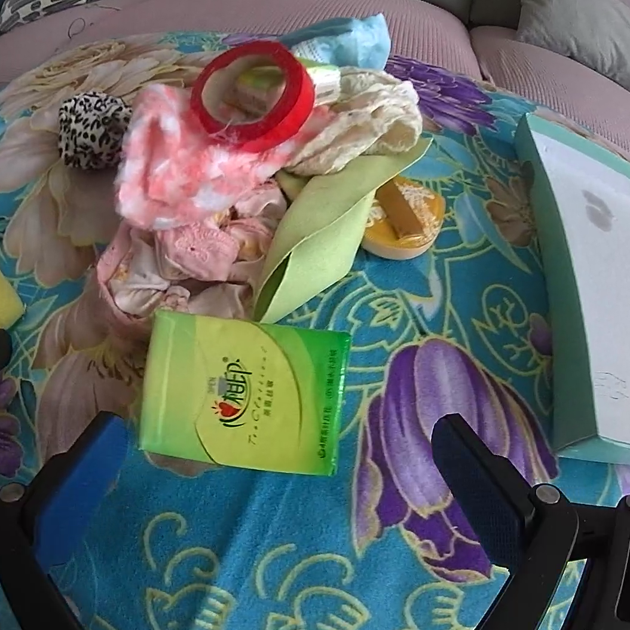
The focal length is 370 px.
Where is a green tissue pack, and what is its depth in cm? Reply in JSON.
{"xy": [245, 394], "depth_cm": 10.7}
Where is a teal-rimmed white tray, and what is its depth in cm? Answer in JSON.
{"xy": [562, 268], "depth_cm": 13.3}
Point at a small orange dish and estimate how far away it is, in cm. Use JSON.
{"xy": [407, 219], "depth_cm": 15.1}
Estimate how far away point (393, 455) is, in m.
0.122
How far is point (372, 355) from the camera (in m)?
0.142
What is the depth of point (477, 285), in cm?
15.5
